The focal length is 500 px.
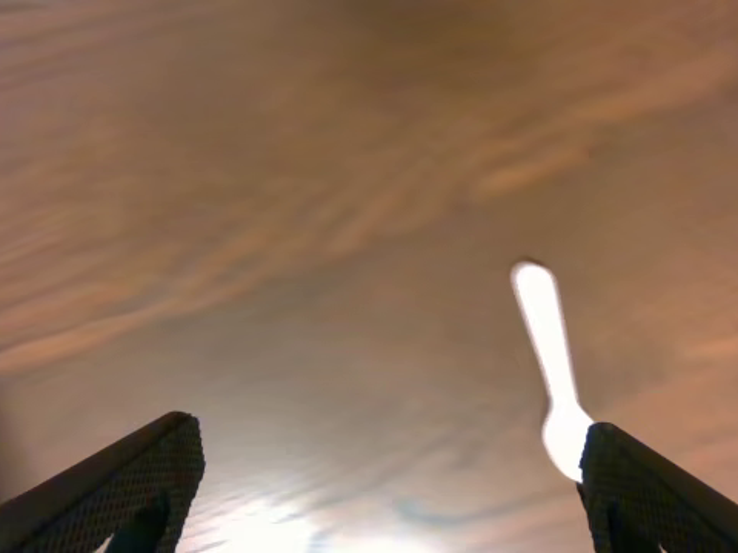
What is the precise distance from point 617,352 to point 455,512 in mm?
168

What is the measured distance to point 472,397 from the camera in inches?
14.28

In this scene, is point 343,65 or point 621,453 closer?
point 621,453

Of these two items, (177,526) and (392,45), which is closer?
(177,526)

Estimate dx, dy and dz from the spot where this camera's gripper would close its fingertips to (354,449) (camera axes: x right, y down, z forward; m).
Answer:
(-0.014, 0.090, 0.264)

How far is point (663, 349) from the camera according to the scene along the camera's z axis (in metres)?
0.368

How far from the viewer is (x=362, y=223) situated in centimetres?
36.3

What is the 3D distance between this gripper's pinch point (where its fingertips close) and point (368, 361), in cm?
26.7

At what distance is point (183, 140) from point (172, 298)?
113 millimetres

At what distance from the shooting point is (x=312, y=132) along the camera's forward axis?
1.191 feet

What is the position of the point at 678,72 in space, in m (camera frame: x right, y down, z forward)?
(0.240, -0.158, 0.374)

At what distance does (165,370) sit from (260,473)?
99mm

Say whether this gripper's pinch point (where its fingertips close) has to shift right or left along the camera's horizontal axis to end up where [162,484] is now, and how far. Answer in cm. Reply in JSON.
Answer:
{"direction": "left", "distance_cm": 3.8}

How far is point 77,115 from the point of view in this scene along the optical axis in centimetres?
35.7

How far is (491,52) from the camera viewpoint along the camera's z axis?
0.369 m

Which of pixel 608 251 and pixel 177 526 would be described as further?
pixel 608 251

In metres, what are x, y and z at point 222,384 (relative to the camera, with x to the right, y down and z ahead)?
(-0.103, 0.077, 0.357)

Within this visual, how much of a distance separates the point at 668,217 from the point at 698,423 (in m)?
0.159

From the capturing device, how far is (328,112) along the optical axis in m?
0.364

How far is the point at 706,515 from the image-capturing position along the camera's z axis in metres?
0.060

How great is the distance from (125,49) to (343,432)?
315 mm

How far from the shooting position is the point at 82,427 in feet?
1.158

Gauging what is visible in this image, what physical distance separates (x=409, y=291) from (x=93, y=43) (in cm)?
28.7

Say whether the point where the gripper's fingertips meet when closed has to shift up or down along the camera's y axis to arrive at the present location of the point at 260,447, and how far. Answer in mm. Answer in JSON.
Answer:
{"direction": "down", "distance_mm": 87}

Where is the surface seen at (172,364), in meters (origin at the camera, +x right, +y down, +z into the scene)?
(-0.138, 0.062, 0.356)
